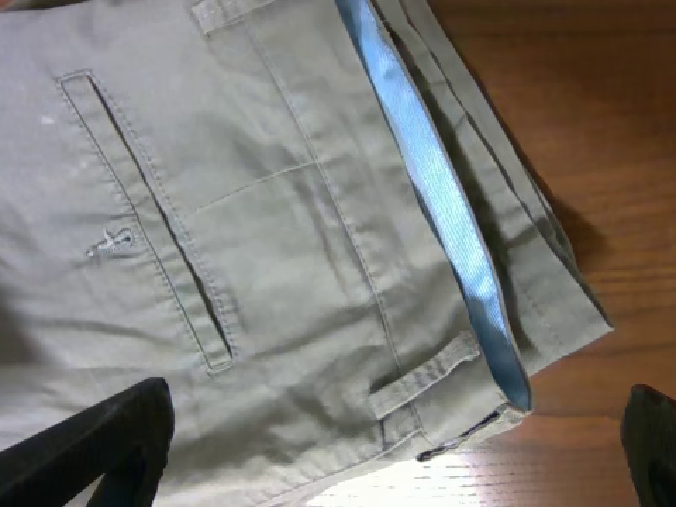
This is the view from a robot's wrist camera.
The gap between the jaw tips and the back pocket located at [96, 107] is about 213 mm.
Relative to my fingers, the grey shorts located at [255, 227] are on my left.
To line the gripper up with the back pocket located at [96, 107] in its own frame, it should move 144 mm to the left and 44 mm up.
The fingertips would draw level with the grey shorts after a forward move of 129 mm.
